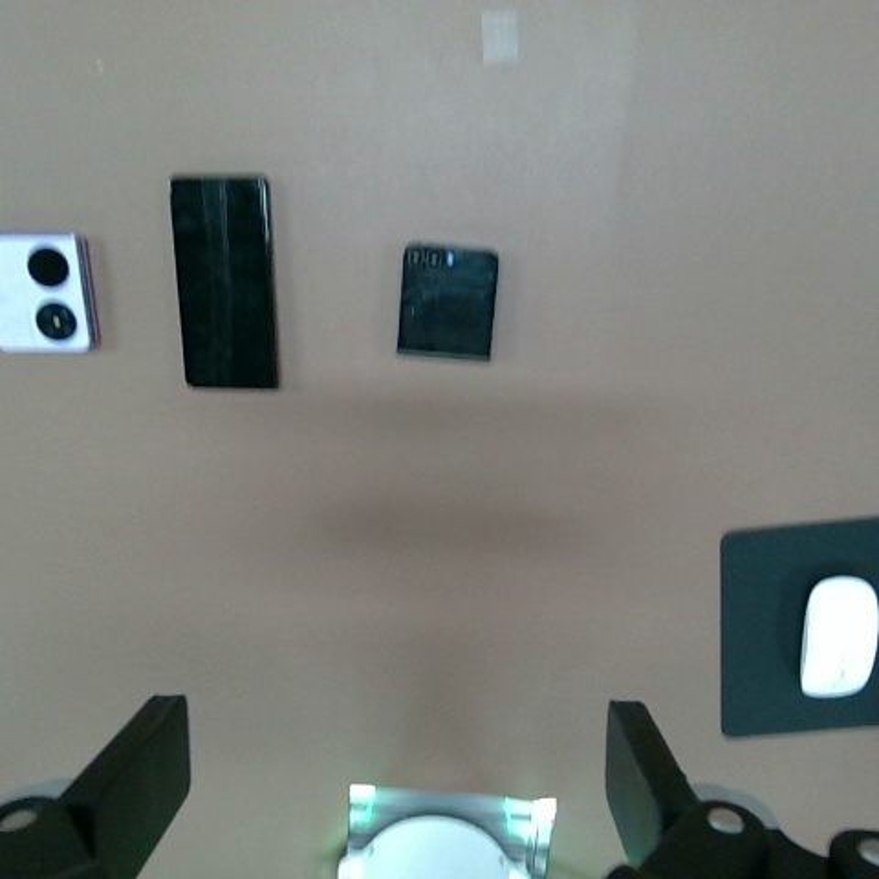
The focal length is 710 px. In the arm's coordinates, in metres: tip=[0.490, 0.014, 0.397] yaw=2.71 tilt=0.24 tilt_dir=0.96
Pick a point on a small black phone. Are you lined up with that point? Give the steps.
Small black phone: at (449, 279)
Spot straight below the gripper: (453, 361)
Gap right in the picture ≈ -0.002 m
Gap up in the picture ≈ 0.062 m
Picture right, in the arm's axes = (cos(yaw), sin(yaw)) = (cos(2.71), sin(2.71)) = (-0.908, 0.418)
Picture up, in the arm's axes = (-sin(yaw), cos(yaw)) = (-0.418, -0.908)
Move = gap right * picture right + gap up * picture up = -0.002 * (-0.908, 0.418) + 0.062 * (-0.418, -0.908) = (-0.024, -0.057) m
New position = tip + move = (0.490, 0.014) + (-0.024, -0.057) = (0.466, -0.043) m
Length of the move = sqrt((-0.024)^2 + (-0.057)^2) = 0.062 m
Lined up (within 0.02 m)? 0.062 >= 0.02, so no
